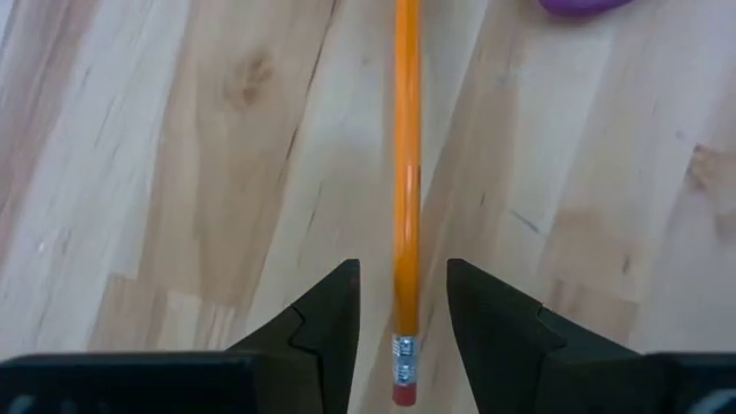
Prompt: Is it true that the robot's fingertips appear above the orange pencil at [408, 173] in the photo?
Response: no

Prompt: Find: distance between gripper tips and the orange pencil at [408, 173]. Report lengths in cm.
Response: 3.1 cm

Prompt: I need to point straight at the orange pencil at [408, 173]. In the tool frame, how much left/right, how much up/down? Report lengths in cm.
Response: 0.1 cm right and 2.7 cm up

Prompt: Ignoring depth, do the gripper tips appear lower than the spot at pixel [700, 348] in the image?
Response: no

